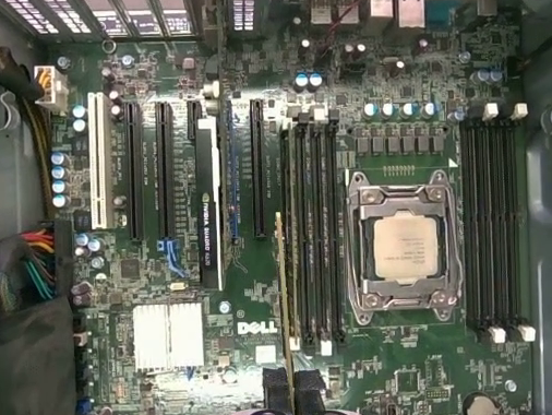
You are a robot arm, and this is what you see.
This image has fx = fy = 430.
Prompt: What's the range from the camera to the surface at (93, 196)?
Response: 267 millimeters

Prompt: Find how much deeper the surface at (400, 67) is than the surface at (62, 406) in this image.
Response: 51 millimeters

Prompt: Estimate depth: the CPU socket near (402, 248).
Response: 288 millimeters

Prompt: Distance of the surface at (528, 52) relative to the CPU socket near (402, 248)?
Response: 158 millimeters

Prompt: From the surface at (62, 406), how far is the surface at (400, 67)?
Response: 294 millimeters

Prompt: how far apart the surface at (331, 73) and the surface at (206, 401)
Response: 236 millimeters

